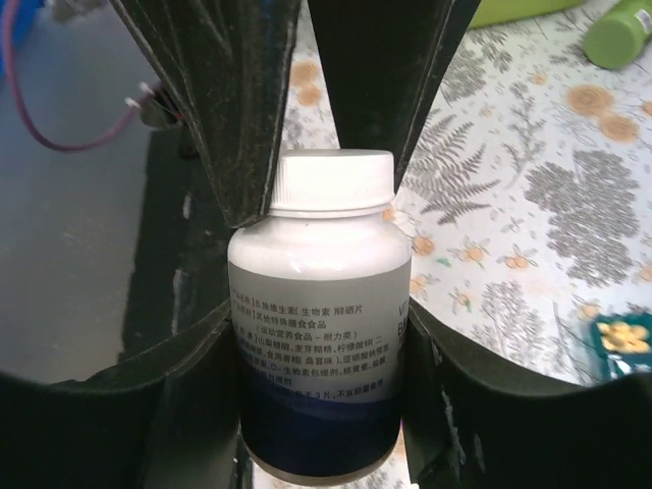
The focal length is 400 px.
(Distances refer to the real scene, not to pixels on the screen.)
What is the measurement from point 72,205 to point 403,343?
479 millimetres

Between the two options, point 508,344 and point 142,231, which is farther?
point 142,231

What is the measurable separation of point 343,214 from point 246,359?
4.7 centimetres

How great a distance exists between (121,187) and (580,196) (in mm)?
469

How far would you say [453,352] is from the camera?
89 mm

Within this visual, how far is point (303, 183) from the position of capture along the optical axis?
0.090 meters

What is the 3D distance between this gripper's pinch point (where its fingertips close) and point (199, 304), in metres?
0.255

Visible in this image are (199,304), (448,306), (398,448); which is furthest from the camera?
(199,304)

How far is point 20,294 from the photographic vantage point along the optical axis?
421 mm

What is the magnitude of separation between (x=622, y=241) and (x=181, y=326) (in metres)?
0.382

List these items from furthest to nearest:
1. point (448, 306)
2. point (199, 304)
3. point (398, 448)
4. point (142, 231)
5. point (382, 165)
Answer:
point (142, 231)
point (199, 304)
point (448, 306)
point (398, 448)
point (382, 165)

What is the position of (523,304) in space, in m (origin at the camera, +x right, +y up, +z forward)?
(0.155, -0.043, 0.314)

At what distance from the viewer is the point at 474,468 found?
6.9cm

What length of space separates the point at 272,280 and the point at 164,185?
39.8 centimetres

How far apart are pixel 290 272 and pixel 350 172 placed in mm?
26

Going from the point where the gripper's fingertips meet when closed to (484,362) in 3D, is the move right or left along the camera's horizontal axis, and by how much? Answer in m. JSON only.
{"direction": "right", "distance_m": 0.034}

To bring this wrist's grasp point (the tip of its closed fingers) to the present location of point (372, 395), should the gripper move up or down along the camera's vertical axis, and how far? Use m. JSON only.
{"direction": "down", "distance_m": 0.018}

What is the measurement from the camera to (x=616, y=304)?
30.0 centimetres

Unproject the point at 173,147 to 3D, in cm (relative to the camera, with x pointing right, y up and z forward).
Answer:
(-17.9, 11.9, 46.8)

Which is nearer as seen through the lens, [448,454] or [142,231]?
[448,454]

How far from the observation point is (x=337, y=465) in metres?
0.104

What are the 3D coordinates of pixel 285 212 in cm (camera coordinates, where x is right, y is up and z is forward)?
(-0.9, 0.8, 9.2)

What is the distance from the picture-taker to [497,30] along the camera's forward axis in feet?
1.457

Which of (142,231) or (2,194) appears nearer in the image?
(142,231)

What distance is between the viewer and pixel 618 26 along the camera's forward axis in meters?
0.358

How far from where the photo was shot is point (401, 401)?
0.118 meters

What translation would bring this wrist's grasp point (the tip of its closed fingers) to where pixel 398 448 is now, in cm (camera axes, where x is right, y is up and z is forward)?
(5.4, -12.6, 14.0)
